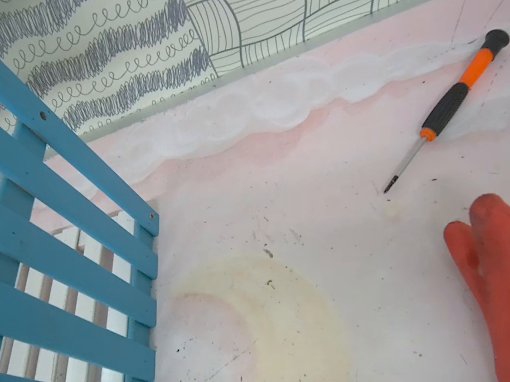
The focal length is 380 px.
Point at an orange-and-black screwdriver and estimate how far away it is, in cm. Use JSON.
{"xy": [496, 38], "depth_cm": 27.4}
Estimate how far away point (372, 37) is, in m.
0.341
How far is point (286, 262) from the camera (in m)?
0.275
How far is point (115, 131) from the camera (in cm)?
44.4
